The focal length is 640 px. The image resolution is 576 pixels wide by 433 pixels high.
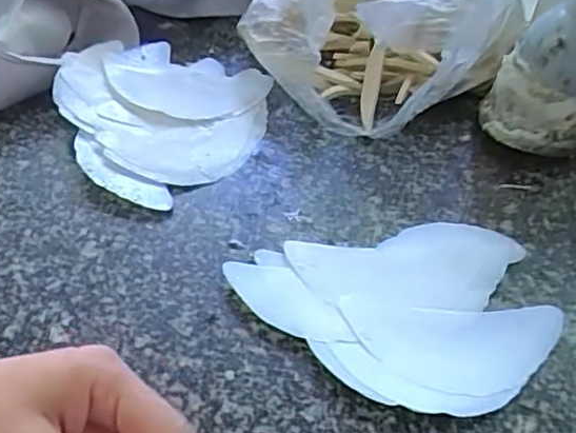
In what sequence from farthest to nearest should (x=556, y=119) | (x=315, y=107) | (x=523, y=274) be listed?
1. (x=315, y=107)
2. (x=556, y=119)
3. (x=523, y=274)

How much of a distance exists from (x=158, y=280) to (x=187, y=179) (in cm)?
8.7

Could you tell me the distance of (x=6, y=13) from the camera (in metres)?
0.485

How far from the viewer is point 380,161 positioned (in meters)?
0.454

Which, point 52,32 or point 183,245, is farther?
point 52,32

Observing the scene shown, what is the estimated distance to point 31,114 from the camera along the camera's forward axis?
0.481 metres

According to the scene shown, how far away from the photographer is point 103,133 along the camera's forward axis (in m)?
0.440

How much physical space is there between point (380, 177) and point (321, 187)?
0.043 m

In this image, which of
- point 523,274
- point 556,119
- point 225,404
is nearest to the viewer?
point 225,404

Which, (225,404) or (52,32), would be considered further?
(52,32)

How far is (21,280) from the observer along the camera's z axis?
0.372m

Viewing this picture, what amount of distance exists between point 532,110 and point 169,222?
0.255m

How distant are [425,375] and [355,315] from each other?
0.049 metres

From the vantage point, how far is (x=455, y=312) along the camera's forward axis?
1.186ft

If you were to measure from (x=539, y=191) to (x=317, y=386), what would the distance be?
214 millimetres

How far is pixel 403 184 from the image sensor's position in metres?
0.437

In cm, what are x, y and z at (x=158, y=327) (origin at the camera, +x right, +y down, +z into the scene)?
(-7.2, 6.1, 35.2)

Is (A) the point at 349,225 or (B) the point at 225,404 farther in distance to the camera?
(A) the point at 349,225

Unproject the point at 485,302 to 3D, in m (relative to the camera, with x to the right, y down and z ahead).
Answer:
(0.113, 0.049, 0.367)

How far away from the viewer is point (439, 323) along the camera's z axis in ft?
1.168

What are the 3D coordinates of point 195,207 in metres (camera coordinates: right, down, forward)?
(-0.061, -0.006, 0.420)

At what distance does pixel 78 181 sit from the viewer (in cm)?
42.9

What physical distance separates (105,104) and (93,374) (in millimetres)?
271
